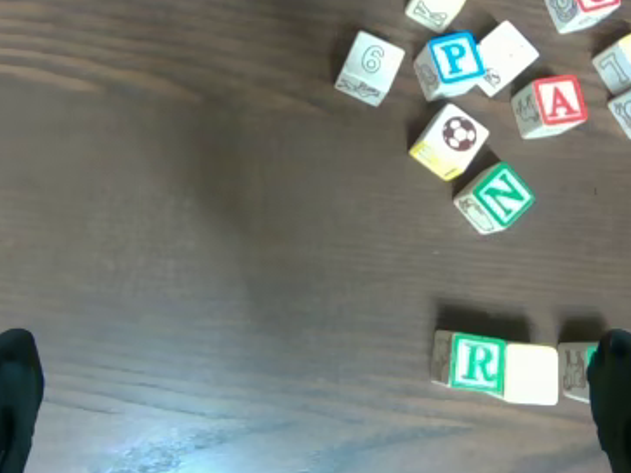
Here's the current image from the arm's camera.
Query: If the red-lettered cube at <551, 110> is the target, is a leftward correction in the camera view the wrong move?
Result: Yes.
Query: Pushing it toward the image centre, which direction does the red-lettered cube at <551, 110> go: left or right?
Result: Left.
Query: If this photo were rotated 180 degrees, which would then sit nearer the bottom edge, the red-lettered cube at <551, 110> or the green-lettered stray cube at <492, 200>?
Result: The red-lettered cube.
